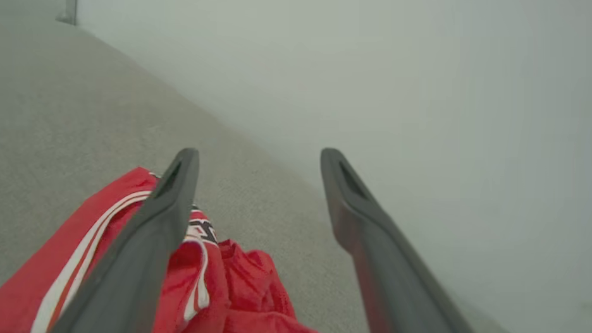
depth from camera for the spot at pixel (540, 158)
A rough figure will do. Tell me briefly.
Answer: About 521 mm.
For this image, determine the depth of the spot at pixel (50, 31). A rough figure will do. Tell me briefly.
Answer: Looks like 446 mm.
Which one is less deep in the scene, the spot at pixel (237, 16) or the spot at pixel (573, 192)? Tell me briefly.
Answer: The spot at pixel (573, 192) is closer.
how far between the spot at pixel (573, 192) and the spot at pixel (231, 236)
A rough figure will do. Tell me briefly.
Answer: About 535 mm apart.
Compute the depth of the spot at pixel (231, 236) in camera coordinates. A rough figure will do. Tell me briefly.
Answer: Estimated at 309 mm.
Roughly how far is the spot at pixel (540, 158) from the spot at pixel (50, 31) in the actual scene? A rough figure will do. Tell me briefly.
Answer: That's roughly 820 mm.
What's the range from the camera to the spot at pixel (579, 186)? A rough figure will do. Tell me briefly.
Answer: It's roughly 513 mm from the lens.
